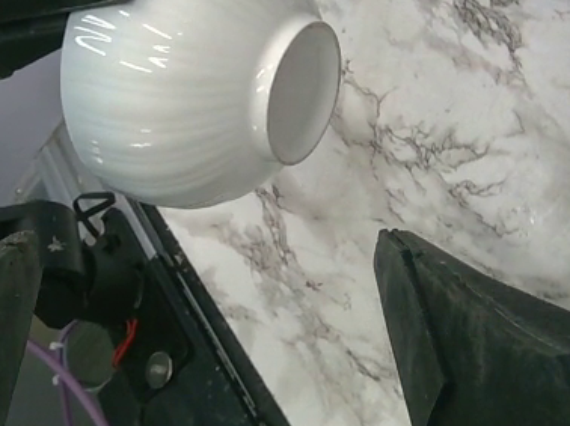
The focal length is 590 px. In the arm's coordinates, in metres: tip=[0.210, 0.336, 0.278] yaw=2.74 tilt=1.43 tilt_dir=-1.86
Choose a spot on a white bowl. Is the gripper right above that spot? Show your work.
White bowl: pixel (201, 83)
Spot straight below the gripper: (517, 385)
Offset right in the picture ≈ -0.011 m
Offset up in the picture ≈ 0.062 m
Picture right, in the arm's axes = (cos(yaw), sin(yaw)) = (cos(2.74), sin(2.74)) = (-0.920, 0.391)
Picture up, in the arm's axes = (-sin(yaw), cos(yaw)) = (-0.391, -0.920)
Move = offset right · picture right + offset up · picture up = -0.011 · (-0.920, 0.391) + 0.062 · (-0.391, -0.920) = (-0.014, -0.061) m
Goal = tip + move = (0.210, 0.336) + (-0.014, -0.061) = (0.196, 0.275) m
Length of the move = √((-0.014)² + (-0.061)²) = 0.063 m
Lined up (within 0.02 m)? 0.063 ≥ 0.02, so no
